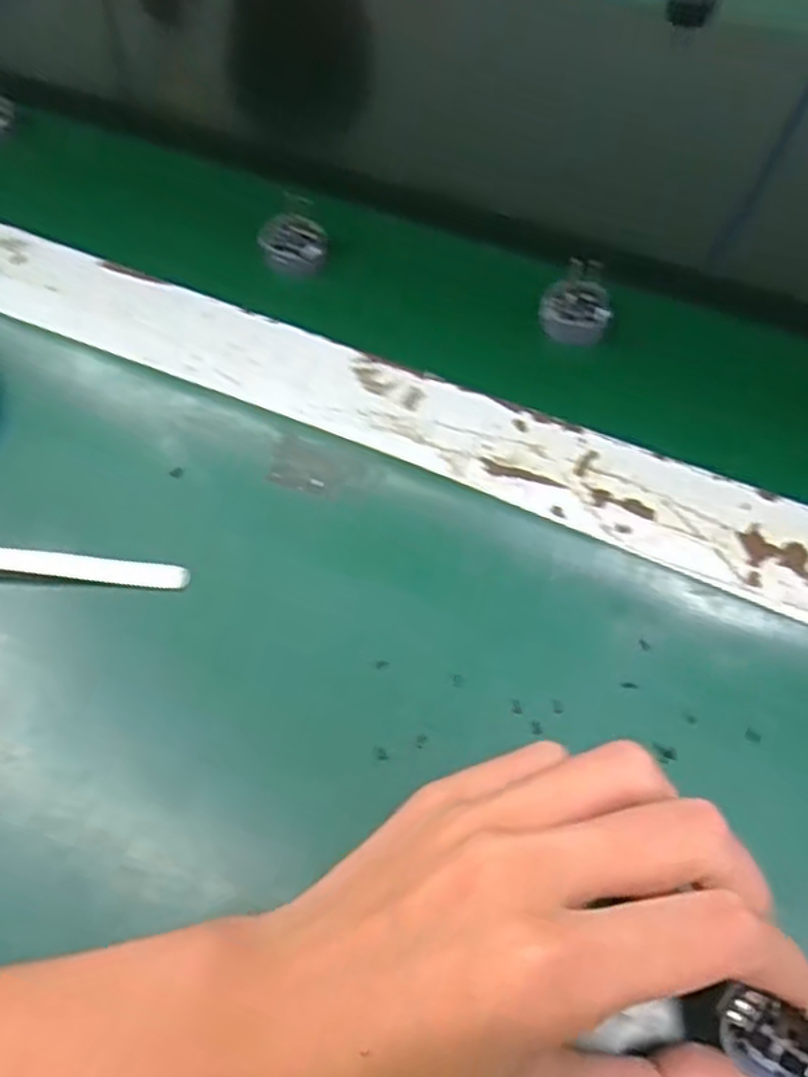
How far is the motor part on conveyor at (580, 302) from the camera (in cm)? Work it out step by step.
Edges: (576, 258), (576, 347)
Actual span ≈ 4.0 cm
Span in the image = 347 - 258 = 89 px
Focal length ≈ 840 px
Depth = focal length × actual span / span in the image = 840 × 4.0 / 89 = 37.8 cm
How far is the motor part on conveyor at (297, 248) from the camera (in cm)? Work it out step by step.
Edges: (257, 244), (328, 244)
Actual span ≈ 3.4 cm
Span in the image = 328 - 257 = 71 px
Depth = focal length × actual span / span in the image = 840 × 3.4 / 71 = 40.2 cm
